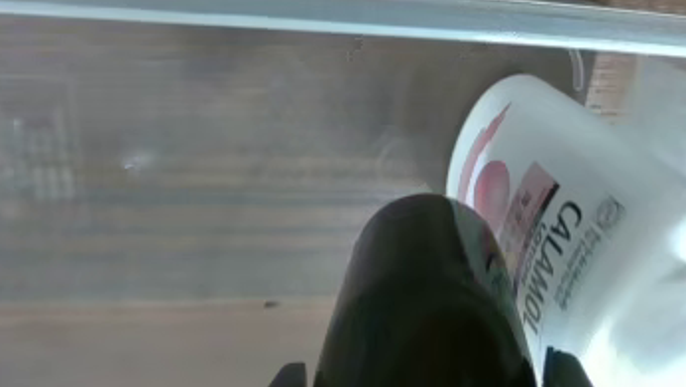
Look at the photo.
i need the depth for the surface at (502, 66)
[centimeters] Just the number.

20.6

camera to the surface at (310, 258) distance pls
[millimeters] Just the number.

229

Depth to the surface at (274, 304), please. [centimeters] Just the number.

23.6

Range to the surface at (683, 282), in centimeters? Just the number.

12.2

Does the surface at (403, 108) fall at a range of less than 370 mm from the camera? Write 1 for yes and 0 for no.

1

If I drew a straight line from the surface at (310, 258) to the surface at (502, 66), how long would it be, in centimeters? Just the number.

9.3

